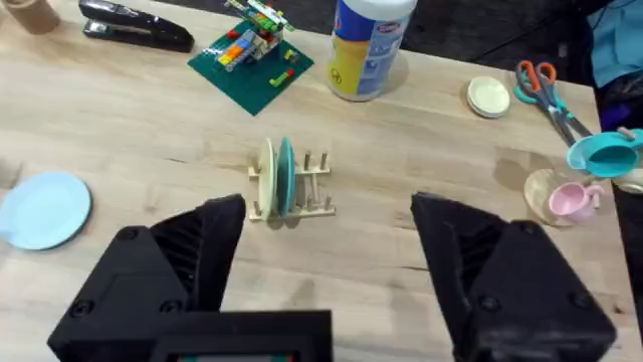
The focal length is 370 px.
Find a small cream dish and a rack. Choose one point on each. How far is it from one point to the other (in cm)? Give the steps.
Small cream dish: at (488, 98), depth ≈ 67.1 cm
Rack: at (313, 191), depth ≈ 57.4 cm
Gap across the image ≈ 35.7 cm
Depth gap = 67.1 − 57.4 = 9.7 cm
Total distance = √(gap across the image² + depth gap²) = √(35.7² + 9.7²) = 37.0 cm
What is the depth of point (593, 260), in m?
0.583
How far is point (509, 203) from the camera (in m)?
0.608
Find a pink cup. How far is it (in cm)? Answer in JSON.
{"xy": [568, 199], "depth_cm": 56.7}
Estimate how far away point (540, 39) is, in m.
2.030
